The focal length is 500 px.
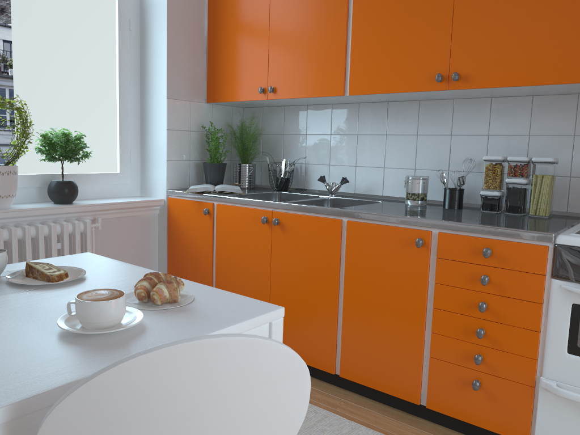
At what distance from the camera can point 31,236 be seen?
244 cm

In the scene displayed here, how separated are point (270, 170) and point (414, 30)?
1.23m

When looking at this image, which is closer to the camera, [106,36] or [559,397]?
[559,397]

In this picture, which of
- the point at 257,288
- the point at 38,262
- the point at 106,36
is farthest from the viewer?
the point at 106,36

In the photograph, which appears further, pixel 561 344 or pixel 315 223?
pixel 315 223

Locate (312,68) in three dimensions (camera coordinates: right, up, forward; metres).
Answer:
(0.12, 0.81, 2.71)

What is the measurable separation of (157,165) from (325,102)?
110 cm

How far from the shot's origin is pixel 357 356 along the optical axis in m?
2.32

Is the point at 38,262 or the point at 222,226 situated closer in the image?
the point at 38,262

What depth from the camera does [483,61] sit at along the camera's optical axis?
7.12ft

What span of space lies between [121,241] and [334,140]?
4.66ft

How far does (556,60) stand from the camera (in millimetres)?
2002

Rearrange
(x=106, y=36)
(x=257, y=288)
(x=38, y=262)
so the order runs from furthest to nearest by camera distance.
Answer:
(x=106, y=36), (x=257, y=288), (x=38, y=262)

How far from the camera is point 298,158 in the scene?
3.26m

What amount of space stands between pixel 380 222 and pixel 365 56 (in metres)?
0.88

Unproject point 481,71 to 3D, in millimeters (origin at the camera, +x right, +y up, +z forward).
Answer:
(823, 626, 2177)

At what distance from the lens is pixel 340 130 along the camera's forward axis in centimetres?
305

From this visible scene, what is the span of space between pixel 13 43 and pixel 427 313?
2394 mm

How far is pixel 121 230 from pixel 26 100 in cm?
87

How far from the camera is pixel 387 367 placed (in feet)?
7.31

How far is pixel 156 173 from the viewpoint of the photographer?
3118 mm

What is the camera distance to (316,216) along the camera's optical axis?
240cm

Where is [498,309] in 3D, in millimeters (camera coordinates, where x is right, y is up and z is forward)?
(782, -345, 1918)
